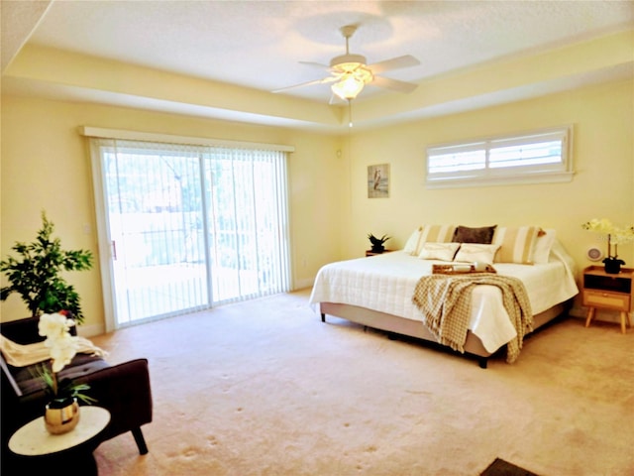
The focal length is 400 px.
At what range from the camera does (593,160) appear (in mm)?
4117

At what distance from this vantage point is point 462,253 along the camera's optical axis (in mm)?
4340

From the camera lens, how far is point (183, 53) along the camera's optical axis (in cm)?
348

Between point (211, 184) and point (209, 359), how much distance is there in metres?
2.38

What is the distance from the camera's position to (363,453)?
6.92ft

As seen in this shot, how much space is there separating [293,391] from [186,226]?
2742mm

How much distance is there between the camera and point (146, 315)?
15.0ft

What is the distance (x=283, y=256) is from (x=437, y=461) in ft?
13.4

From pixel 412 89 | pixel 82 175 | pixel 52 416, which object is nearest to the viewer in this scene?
pixel 52 416

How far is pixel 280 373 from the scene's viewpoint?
10.3 feet

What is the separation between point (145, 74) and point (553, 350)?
14.8 ft

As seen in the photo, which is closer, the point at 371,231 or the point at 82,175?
the point at 82,175

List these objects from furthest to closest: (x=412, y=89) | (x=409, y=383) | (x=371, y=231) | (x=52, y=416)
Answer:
(x=371, y=231) → (x=412, y=89) → (x=409, y=383) → (x=52, y=416)

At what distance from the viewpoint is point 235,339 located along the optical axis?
392 cm

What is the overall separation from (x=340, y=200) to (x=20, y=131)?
433 centimetres

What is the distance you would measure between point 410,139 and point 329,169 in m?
1.41

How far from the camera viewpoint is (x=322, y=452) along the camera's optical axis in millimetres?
2129

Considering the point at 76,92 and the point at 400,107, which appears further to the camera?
the point at 400,107

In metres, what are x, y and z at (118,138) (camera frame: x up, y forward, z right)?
(1.06, 4.23, -2.11)

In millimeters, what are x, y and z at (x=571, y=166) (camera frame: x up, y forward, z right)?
(765, 4246, 2706)

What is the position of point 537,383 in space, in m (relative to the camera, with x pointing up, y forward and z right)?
(-1.02, 2.81, 1.56)

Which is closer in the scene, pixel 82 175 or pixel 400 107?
pixel 82 175

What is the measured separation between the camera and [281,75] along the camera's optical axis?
13.7 feet
